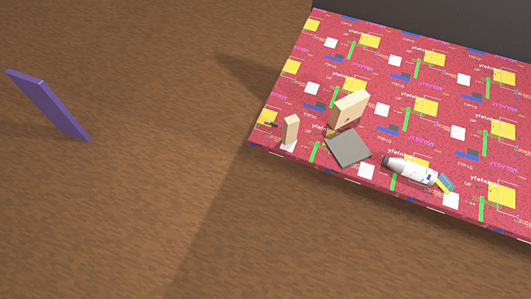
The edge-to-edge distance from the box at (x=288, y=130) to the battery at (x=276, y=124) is 4.5 centimetres.
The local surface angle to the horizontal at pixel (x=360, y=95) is 1 deg.
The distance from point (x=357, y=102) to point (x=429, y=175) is 28.4 centimetres.
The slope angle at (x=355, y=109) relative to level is 90 deg.
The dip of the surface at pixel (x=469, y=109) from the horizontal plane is 0 deg.
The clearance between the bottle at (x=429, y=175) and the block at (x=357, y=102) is 15.5 centimetres.
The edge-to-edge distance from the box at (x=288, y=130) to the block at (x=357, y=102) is 12.4 centimetres.
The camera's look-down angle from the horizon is 59 deg.
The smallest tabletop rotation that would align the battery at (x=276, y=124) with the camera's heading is 73 deg.
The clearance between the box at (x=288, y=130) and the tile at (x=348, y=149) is 8.6 centimetres.
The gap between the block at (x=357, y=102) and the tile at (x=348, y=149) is 2.0 centimetres.
